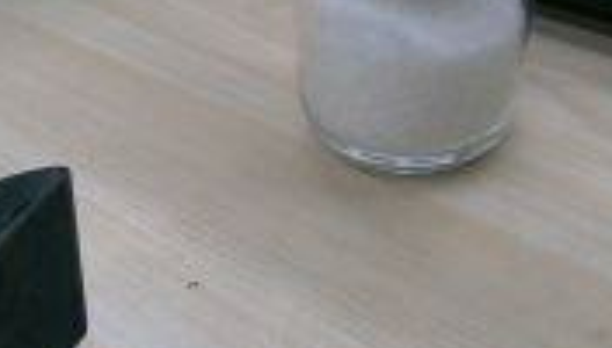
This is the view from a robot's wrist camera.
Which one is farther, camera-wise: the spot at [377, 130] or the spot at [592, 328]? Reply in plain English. That would be the spot at [377, 130].
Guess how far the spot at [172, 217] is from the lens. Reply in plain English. Roughly 0.19 meters from the viewpoint.
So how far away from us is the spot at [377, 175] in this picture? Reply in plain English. The depth is 0.20 meters.
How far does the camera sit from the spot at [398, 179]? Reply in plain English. The depth is 0.20 meters.
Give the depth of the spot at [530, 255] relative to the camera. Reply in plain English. I'd estimate 0.18 meters.
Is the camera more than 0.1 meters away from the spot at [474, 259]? yes
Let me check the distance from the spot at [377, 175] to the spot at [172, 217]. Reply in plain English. Just about 0.05 meters.
